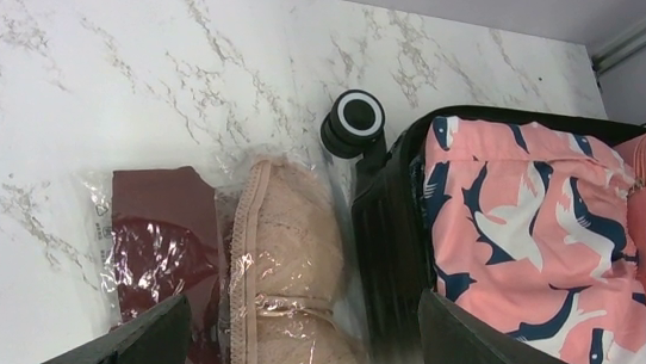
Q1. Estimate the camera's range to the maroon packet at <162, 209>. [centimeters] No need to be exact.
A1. 37 centimeters

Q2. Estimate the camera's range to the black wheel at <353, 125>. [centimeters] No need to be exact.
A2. 45 centimeters

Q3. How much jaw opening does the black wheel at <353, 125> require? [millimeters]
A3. 55 millimeters

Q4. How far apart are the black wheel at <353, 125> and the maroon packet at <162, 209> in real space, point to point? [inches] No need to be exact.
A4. 8 inches

